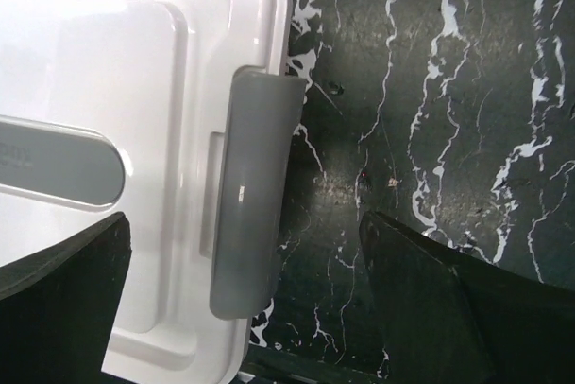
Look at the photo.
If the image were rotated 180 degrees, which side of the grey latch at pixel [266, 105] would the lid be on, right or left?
right
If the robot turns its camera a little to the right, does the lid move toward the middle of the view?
no
